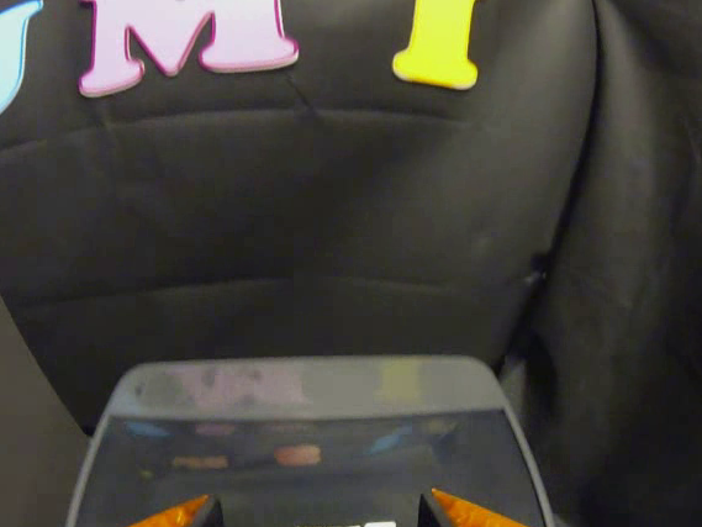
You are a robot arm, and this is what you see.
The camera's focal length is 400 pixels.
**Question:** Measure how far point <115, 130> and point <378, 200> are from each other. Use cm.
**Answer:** Approx. 47.0 cm

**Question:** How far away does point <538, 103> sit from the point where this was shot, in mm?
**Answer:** Approx. 655 mm

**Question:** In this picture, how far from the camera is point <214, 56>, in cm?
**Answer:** Approx. 53.5 cm

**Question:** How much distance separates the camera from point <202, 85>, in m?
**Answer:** Approx. 0.556 m

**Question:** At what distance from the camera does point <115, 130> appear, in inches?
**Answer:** Approx. 21.9 in

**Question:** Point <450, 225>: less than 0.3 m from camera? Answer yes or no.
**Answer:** No

